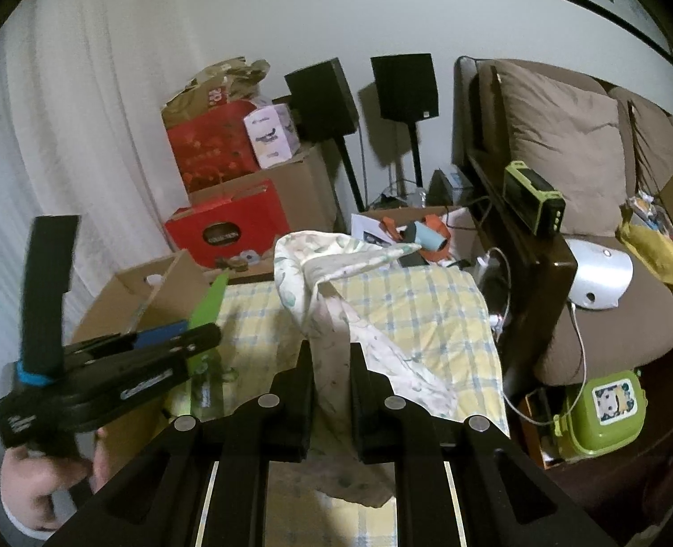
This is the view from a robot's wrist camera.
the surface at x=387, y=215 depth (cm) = 76.1
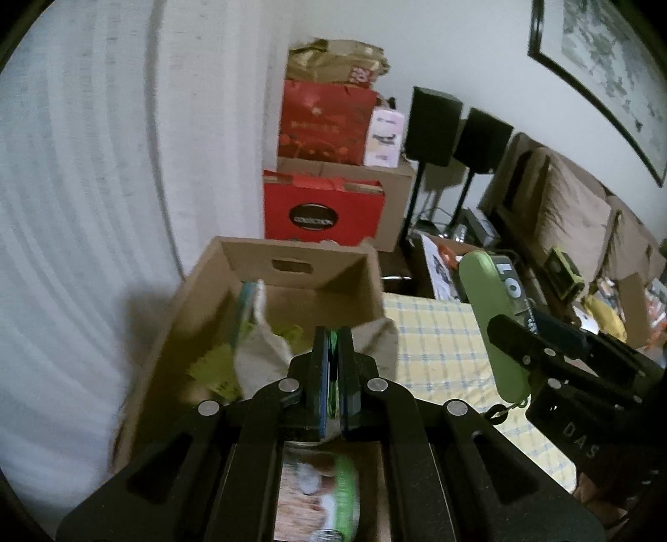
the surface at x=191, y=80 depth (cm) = 17.7
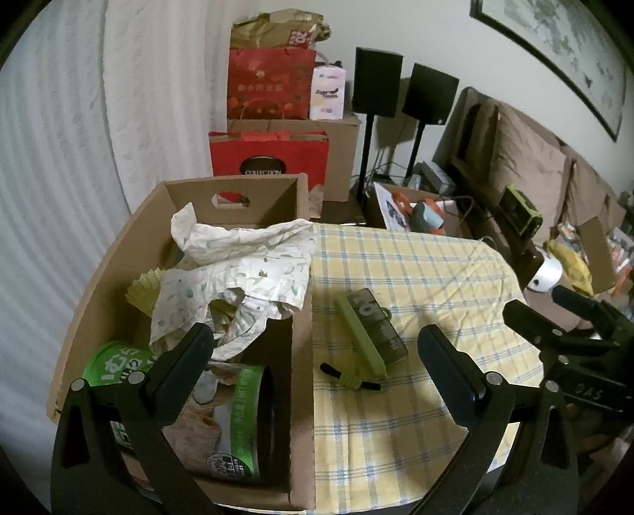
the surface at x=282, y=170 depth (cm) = 59.1
